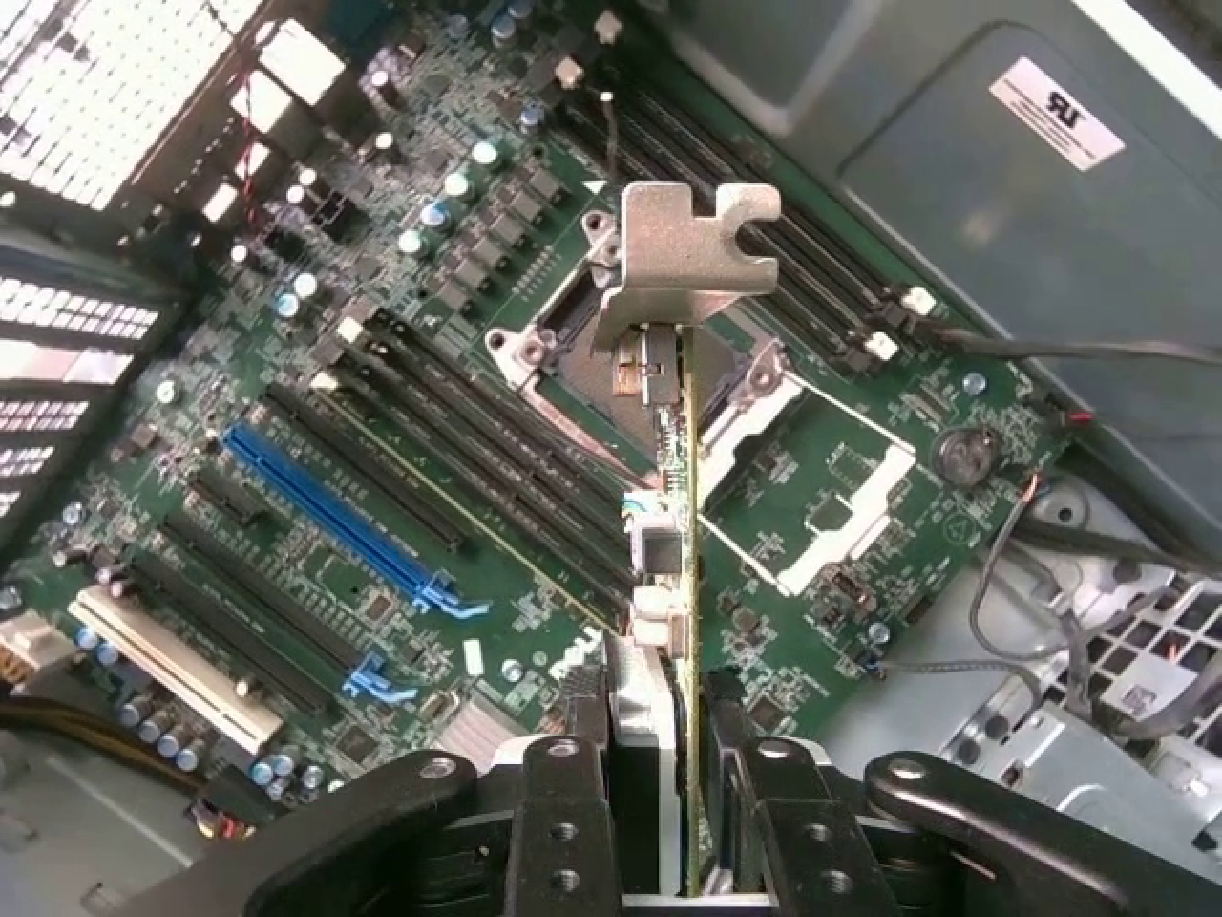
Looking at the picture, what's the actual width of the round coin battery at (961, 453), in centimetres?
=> roughly 2.7 centimetres
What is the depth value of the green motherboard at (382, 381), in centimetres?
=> roughly 27.4 centimetres
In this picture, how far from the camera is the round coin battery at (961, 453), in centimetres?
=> roughly 27.8 centimetres
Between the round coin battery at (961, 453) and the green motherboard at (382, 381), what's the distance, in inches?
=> roughly 8.5 inches
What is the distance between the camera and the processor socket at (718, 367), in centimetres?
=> roughly 27.6 centimetres
